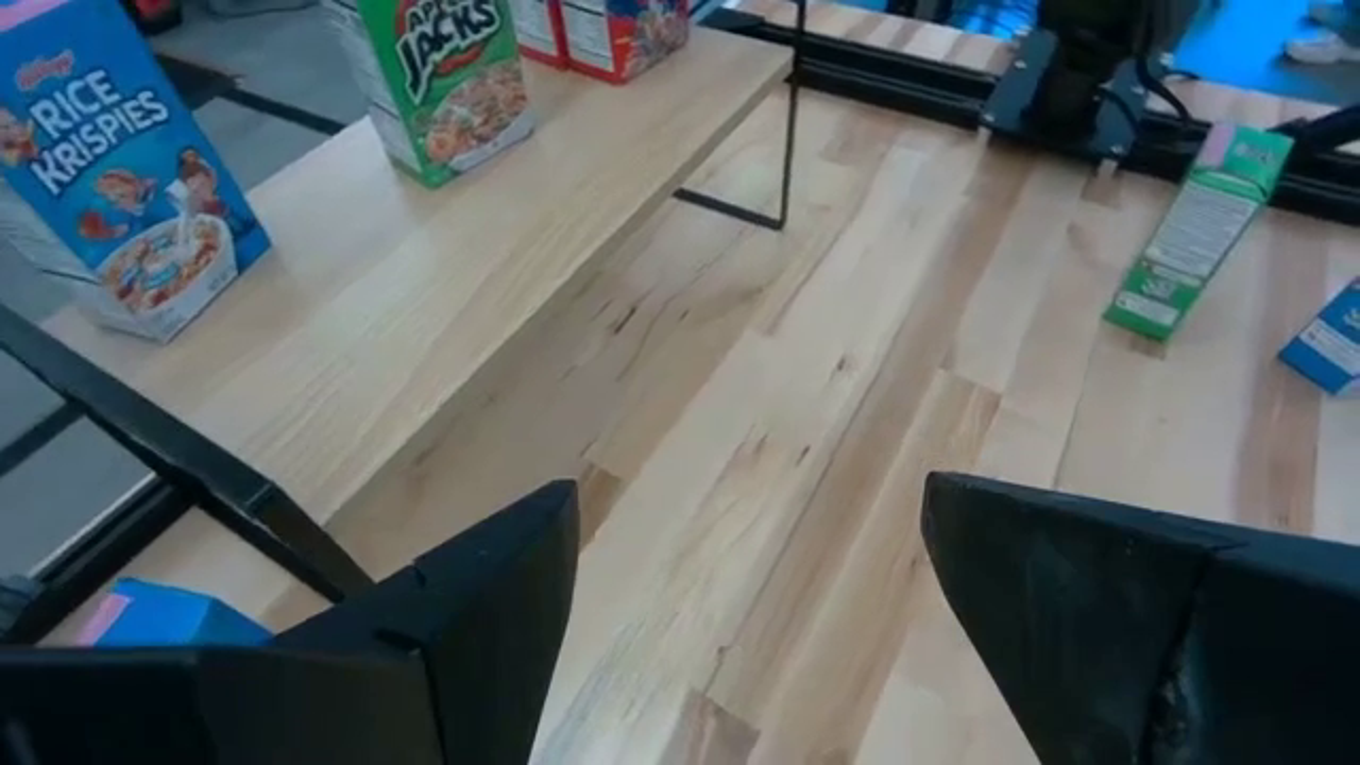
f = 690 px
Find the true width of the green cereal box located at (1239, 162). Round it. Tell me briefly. I'd put it at 4 centimeters.
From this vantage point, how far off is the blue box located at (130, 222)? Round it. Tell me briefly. The blue box located at (130, 222) sits about 27 centimeters away.
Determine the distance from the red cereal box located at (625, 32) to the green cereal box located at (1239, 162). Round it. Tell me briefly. Straight line: 37 centimeters.
